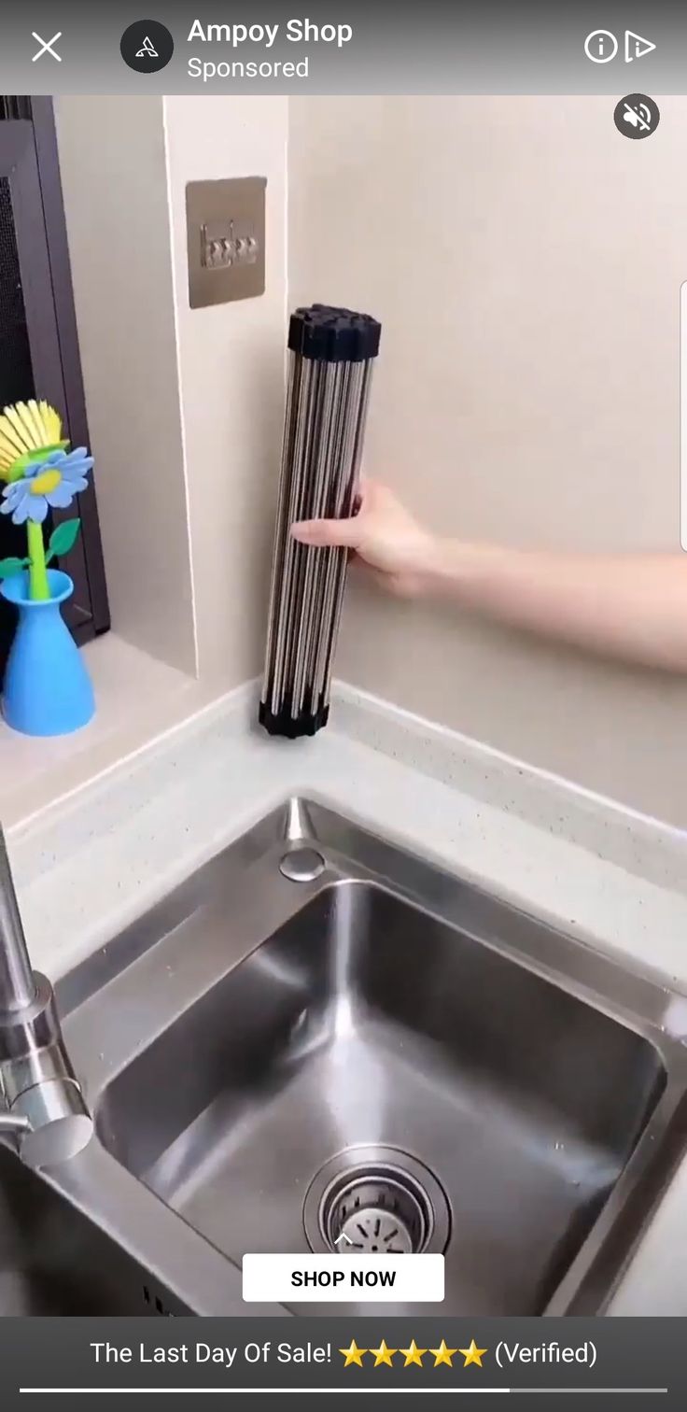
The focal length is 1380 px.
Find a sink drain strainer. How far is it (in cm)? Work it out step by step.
Pixel: (375, 1205)
Endpoints: (305, 1200), (447, 1210)
Size in pixels = √((447 - 305)² + (1210 - 1200)²) = 142 px
Physical size ≈ 10.9 cm
Depth = focal length · physical size / size in pixels = 1380 · 10.9 / 142 = 105.9 cm
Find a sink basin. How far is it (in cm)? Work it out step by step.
Pixel: (395, 1089)
Endpoints: (129, 1067), (645, 1122)
Size in pixels = √((645 - 129)² + (1122 - 1067)²) = 519 px
Physical size ≈ 40.6 cm
Depth = focal length · physical size / size in pixels = 1380 · 40.6 / 519 = 108.0 cm
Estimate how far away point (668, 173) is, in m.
0.90
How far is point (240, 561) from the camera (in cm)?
117.1
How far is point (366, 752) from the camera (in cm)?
123.8
